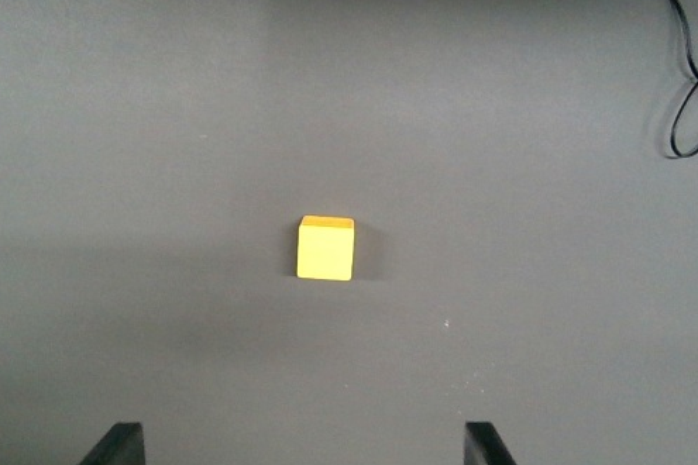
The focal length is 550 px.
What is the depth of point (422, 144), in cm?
53.1
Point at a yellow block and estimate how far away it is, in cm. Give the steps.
Location: (323, 236)
Edge pixels: (298, 248), (353, 248)
Apparent span = 353 - 298 = 55 px
Real span ≈ 5.0 cm
Distance from the camera = focal length × real span / apparent span = 550 × 5.0 / 55 = 50.0 cm
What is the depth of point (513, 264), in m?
0.557
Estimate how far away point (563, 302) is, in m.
0.565
